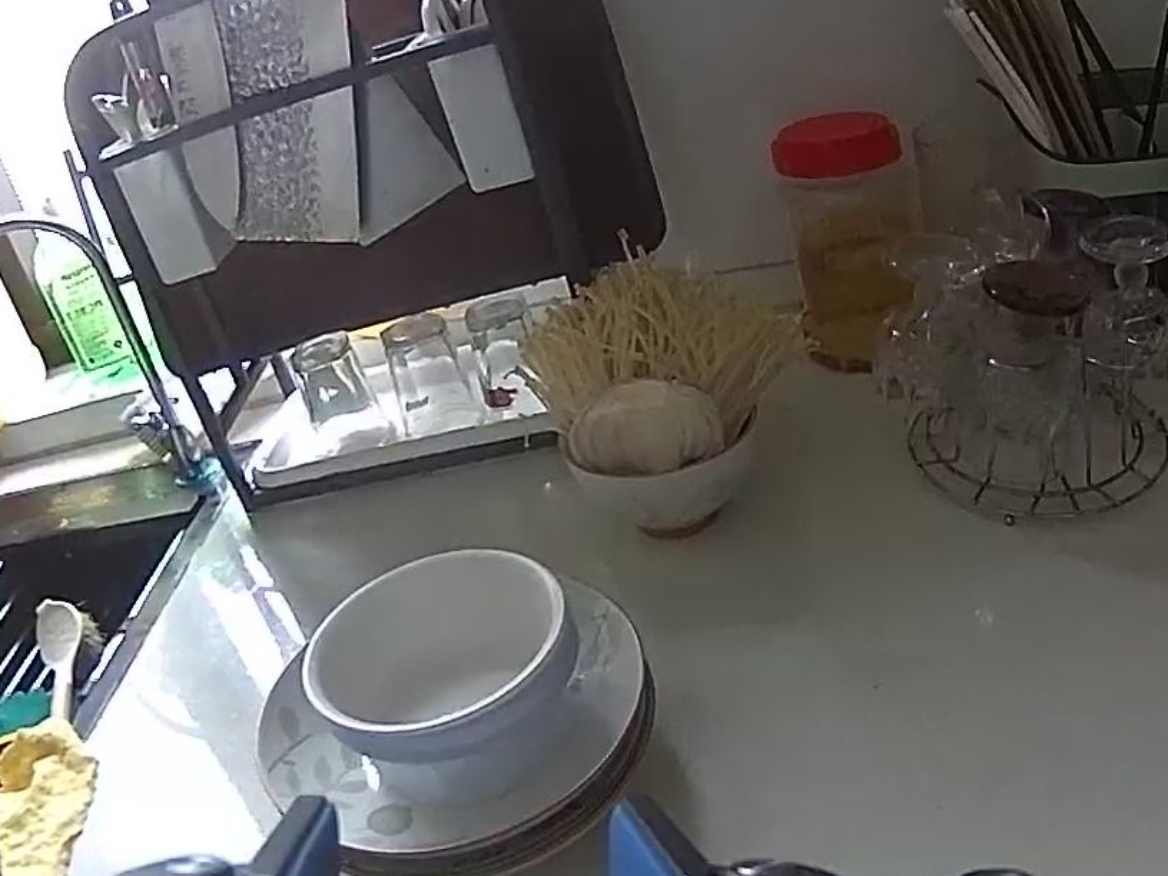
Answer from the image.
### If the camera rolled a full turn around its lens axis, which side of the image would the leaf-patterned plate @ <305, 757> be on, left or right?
Left.

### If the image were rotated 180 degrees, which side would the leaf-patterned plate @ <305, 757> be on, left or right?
Right.

